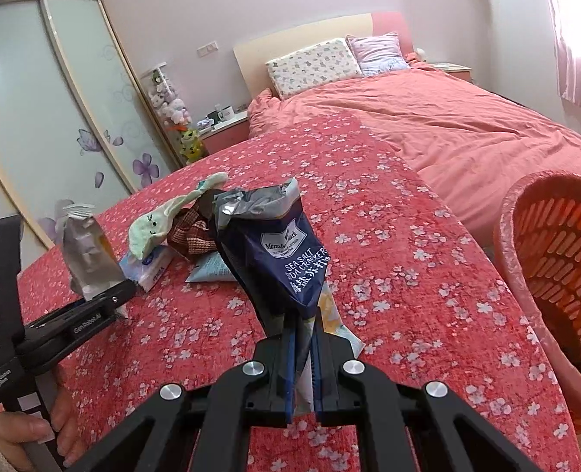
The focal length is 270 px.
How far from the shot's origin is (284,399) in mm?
63

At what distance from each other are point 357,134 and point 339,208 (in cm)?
17.3

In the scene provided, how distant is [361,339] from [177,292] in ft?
0.557

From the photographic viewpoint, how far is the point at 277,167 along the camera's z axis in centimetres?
35.0

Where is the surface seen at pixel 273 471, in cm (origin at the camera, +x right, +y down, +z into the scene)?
(-1.1, 12.5, 10.2)

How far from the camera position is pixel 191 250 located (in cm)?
23.7

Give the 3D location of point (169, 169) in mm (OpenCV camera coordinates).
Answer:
(-1063, -588, 2132)

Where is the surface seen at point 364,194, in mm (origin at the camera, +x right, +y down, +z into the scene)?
(70, -40, 249)

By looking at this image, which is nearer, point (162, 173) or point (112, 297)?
point (112, 297)

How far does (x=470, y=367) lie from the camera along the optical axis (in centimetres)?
10.9

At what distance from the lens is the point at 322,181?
11.34 inches

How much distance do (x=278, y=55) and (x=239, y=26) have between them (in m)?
0.439

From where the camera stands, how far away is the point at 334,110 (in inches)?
51.17

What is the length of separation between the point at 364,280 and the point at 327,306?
6.2 centimetres

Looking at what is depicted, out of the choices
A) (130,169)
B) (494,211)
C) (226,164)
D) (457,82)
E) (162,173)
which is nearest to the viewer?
(226,164)

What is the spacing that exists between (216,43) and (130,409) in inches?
93.42

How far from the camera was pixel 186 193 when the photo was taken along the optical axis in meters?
0.391

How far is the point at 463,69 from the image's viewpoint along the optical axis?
1637 millimetres

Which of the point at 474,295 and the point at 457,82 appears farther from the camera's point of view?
the point at 457,82

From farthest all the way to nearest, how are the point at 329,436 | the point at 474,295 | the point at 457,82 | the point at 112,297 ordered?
1. the point at 457,82
2. the point at 112,297
3. the point at 474,295
4. the point at 329,436

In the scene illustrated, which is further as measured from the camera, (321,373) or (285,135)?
(285,135)

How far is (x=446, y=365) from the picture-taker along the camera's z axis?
0.381ft

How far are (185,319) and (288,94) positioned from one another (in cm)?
191.7
